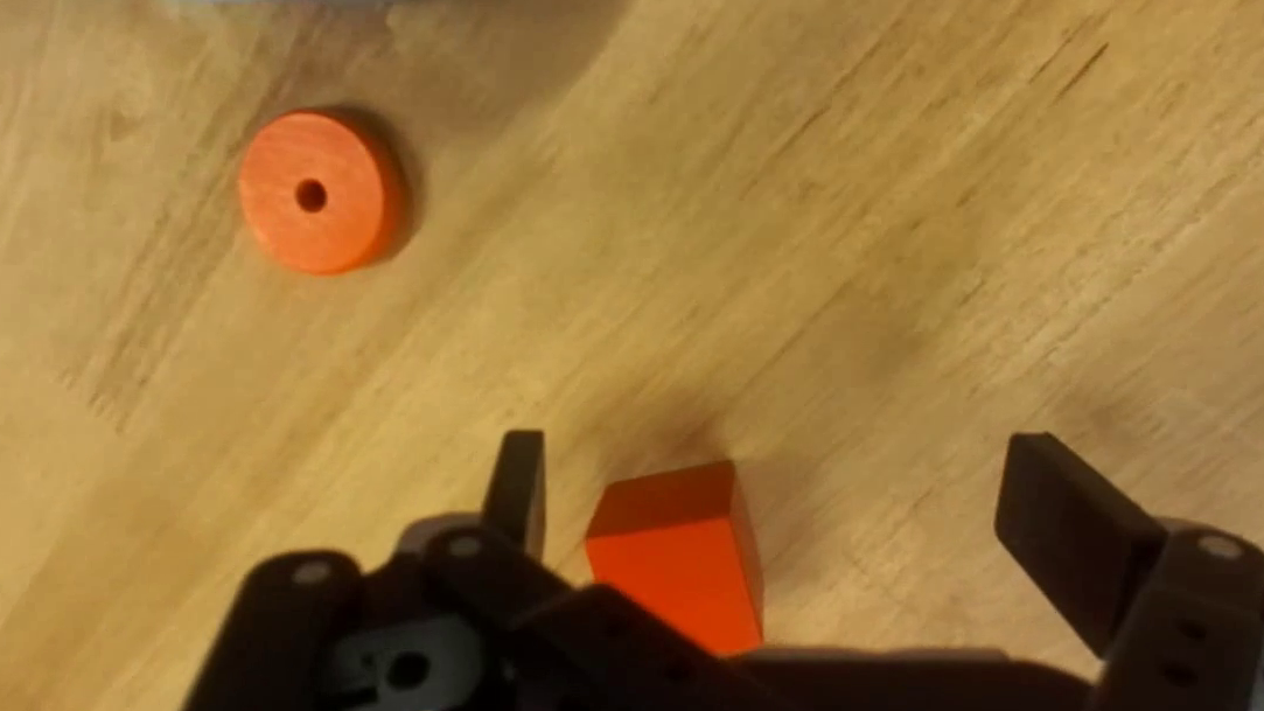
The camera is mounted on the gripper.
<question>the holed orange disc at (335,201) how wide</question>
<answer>37 mm</answer>
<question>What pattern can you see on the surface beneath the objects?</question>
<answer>The surface has a light brown wood grain with darker streaks running diagonally.</answer>
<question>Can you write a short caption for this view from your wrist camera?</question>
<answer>A dark gripper reaches over a wooden surface holding an orange disc and a red-orange block.</answer>
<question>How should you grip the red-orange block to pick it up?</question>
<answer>Close the fingers on two opposite flat sides.</answer>
